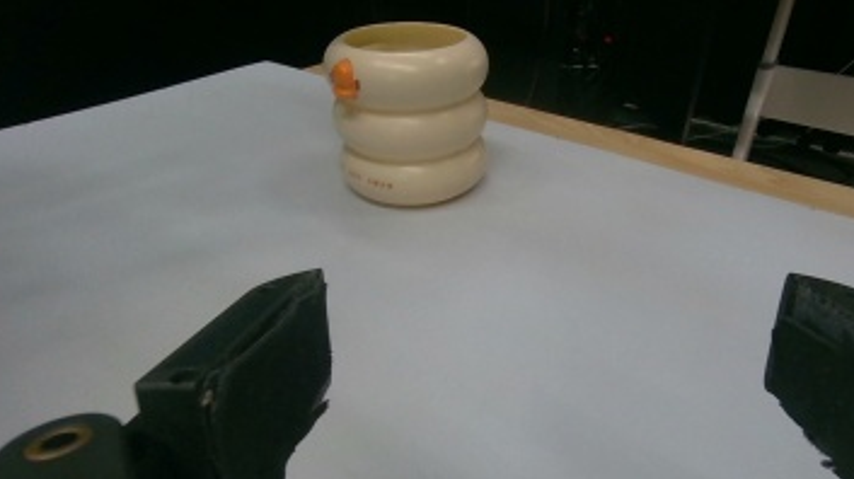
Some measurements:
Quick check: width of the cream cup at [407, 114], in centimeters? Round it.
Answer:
About 10 centimeters.
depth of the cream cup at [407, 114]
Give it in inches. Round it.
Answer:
About 12 inches.
